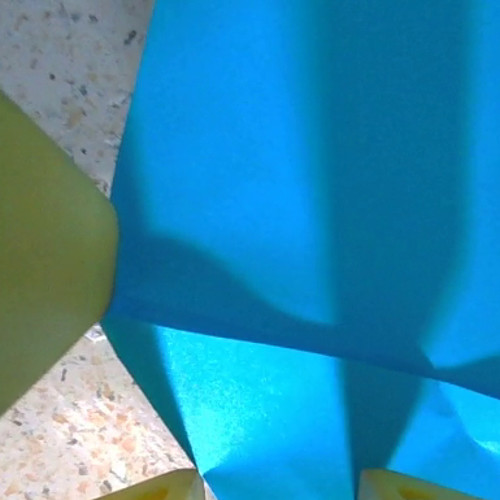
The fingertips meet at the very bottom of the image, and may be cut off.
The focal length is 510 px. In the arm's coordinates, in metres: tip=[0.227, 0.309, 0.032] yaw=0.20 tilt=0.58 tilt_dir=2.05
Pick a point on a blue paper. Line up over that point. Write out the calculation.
Blue paper: pixel (379, 190)
Spot straight below the gripper: (288, 483)
Offset right in the image ≈ 0.020 m
Offset up in the image ≈ 0.058 m
Image right, in the arm's axes = (cos(yaw), sin(yaw)) = (cos(0.20), sin(0.20)) = (0.980, 0.199)
Image up, in the arm's axes = (-sin(yaw), cos(yaw)) = (-0.199, 0.980)
Move = offset right * image right + offset up * image up = 0.020 * (0.980, 0.199) + 0.058 * (-0.199, 0.980) = (0.008, 0.061) m
Goal = tip + move = (0.227, 0.309) + (0.008, 0.061) = (0.235, 0.370) m
Distance to move = sqrt(0.008^2 + 0.061^2) = 0.062 m
Already lined up (within 0.02 m)? 0.062 >= 0.02, so no
